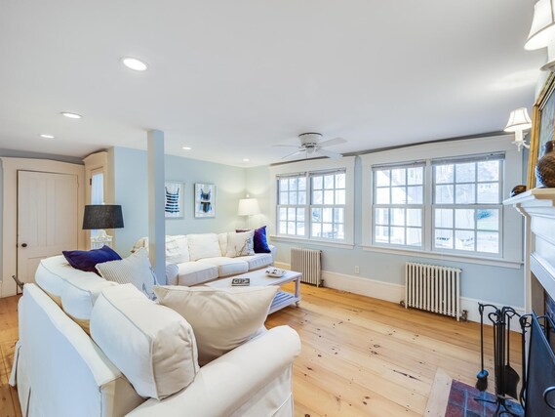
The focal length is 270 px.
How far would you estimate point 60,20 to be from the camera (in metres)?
1.27

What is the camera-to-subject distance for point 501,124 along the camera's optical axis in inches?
110

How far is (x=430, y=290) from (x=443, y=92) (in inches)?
97.8

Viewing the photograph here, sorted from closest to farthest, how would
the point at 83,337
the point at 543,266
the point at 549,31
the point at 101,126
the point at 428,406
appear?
the point at 549,31
the point at 83,337
the point at 543,266
the point at 428,406
the point at 101,126

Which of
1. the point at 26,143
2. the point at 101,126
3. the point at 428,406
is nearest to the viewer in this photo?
the point at 428,406

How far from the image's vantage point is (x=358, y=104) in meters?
2.30

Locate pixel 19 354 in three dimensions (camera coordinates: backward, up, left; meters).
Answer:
(-2.03, -1.09, 1.92)

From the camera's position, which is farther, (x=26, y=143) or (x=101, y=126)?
(x=26, y=143)

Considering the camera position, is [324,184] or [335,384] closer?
[335,384]

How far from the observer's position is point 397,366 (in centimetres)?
232

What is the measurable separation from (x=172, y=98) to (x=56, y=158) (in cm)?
348

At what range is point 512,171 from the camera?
2.93m

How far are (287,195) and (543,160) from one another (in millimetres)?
4459

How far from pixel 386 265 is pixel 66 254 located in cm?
372

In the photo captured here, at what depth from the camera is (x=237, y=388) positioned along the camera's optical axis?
108 cm

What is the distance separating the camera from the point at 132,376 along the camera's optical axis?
3.10 ft

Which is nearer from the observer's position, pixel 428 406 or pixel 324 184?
pixel 428 406

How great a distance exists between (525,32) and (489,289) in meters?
2.85

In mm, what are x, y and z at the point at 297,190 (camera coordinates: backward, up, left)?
(-5144, 338, -380)

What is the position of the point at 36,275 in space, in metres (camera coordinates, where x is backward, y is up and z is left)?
(-2.04, -0.51, 1.81)

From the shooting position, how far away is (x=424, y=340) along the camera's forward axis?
2761 mm

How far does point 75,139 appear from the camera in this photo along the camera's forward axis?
346 cm

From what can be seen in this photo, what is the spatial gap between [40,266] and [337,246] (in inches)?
145
